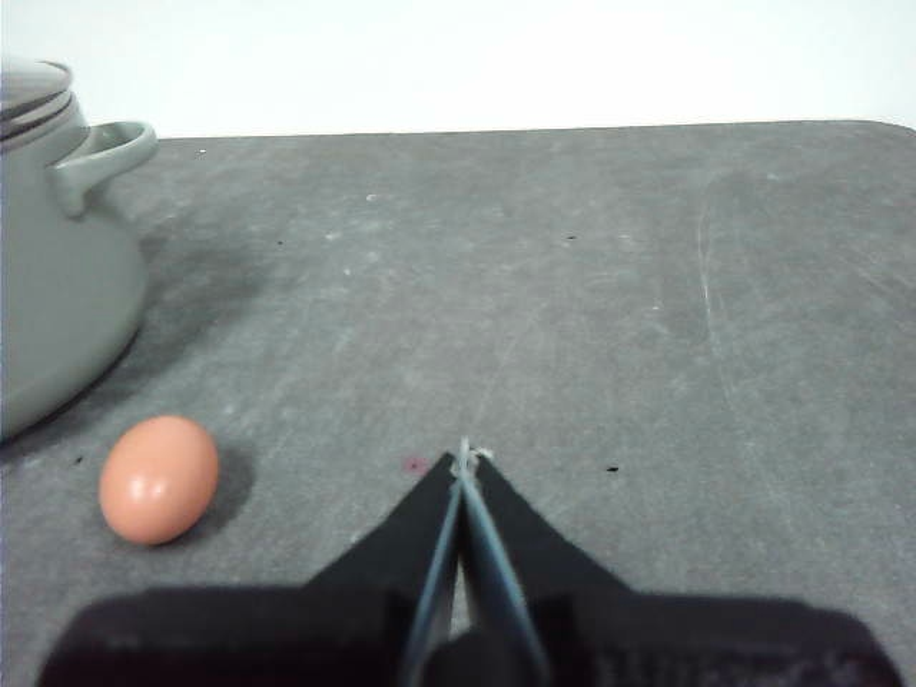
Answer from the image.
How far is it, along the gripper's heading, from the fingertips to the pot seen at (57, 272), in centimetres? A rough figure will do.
Roughly 17 cm
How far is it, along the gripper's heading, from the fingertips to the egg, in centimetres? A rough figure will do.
Roughly 10 cm
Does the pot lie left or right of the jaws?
Left
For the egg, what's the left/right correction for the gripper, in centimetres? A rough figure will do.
Left 12 cm
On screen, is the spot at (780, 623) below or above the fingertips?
Below
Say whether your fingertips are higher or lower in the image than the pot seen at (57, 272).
Lower
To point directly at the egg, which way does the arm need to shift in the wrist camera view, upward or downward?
Down
